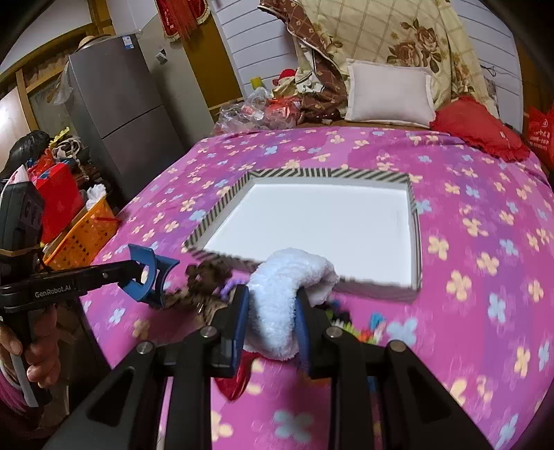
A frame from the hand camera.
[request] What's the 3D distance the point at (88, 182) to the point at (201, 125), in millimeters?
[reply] Roughly 1021mm in a straight line.
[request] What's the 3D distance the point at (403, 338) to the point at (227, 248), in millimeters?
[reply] Roughly 280mm in a straight line.
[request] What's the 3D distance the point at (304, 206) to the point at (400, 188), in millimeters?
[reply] Roughly 180mm in a straight line.
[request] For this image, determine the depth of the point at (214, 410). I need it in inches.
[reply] About 6.4in.
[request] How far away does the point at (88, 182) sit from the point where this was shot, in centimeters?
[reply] It's about 86.6cm away.
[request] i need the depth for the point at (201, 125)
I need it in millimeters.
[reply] The camera is 1526mm from the point at (201, 125).
